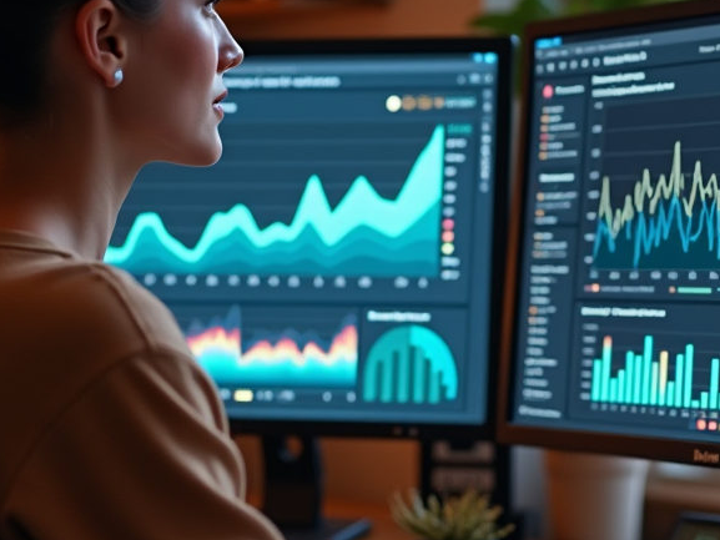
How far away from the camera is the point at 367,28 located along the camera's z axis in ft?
9.39

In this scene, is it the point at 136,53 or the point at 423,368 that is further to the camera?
the point at 423,368

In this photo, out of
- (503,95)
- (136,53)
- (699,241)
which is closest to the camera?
(136,53)

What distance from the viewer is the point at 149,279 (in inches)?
69.6

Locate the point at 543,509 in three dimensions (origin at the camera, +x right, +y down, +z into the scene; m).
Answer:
(0.30, 0.39, 2.32)

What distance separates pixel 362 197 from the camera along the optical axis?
169 centimetres

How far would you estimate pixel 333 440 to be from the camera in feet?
9.16

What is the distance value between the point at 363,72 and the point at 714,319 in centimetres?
56

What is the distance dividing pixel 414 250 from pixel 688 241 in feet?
1.25

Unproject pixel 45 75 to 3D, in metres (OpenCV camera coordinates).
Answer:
(-0.22, -0.14, 1.04)

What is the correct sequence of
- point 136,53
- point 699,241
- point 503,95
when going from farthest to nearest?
point 503,95 > point 699,241 > point 136,53

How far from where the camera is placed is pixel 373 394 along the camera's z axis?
1679 millimetres

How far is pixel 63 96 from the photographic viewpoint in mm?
1054

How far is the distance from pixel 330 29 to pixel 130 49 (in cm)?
190

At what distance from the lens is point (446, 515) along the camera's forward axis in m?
1.59

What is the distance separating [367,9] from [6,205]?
188 cm

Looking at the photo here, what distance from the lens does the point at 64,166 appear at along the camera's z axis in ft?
3.47

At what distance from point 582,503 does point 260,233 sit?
1.71 feet

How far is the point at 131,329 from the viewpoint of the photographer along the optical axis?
2.84ft

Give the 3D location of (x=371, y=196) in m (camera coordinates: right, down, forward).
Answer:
(0.01, -0.09, 1.69)

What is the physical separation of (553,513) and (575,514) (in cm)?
4

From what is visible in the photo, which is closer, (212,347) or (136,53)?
(136,53)

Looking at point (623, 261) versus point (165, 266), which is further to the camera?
point (165, 266)
